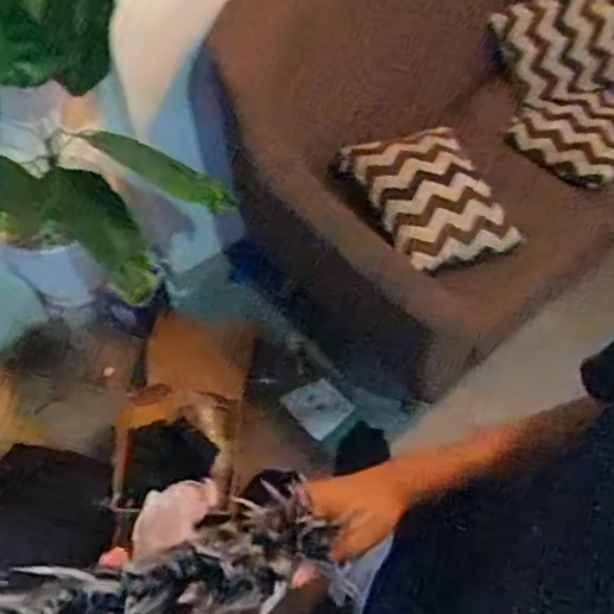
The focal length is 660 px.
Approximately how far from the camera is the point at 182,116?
1.442m

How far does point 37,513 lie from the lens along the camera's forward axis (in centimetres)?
138.6

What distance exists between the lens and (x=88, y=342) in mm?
1865

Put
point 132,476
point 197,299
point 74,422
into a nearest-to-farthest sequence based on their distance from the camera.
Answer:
point 132,476 → point 74,422 → point 197,299

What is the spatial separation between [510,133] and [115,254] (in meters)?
1.225

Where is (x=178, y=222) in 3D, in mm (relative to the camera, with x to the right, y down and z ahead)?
(-361, -237, 1860)

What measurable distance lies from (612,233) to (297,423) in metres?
1.043

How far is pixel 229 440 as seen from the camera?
1.630m

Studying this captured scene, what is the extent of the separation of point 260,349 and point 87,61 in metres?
0.862

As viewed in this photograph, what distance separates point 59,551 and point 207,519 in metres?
0.315

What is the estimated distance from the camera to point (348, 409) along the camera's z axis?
5.731 feet

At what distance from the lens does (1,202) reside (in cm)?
108.4

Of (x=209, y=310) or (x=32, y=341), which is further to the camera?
(x=209, y=310)

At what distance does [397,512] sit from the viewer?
1.845 feet

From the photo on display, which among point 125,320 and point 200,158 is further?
point 125,320

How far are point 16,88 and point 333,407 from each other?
1.053m

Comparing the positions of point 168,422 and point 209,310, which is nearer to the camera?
point 168,422

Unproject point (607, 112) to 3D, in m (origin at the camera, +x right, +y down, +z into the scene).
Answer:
(0.804, -0.521, 1.806)

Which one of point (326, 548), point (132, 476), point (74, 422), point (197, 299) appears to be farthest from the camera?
point (197, 299)

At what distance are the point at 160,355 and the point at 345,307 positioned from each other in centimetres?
48.9

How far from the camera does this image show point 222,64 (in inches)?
53.45

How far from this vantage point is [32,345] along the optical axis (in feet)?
5.707

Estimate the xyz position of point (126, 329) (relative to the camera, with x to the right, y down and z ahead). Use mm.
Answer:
(-511, 64, 1865)
